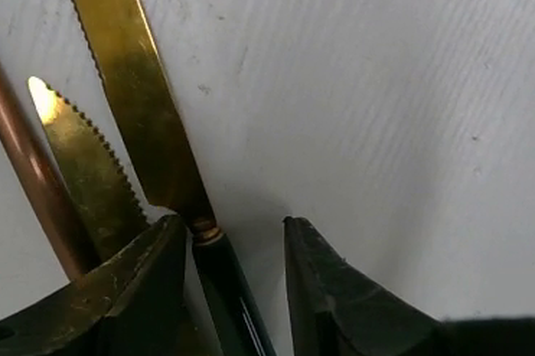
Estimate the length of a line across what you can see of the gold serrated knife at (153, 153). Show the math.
Actual size: about 1.5 cm
Opposite edges: (132, 161), (186, 141)
Apparent size = sqrt((186 - 132)^2 + (161 - 141)^2) = 58 px
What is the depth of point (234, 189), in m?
0.147
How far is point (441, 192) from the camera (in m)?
0.152
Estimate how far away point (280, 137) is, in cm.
14.5
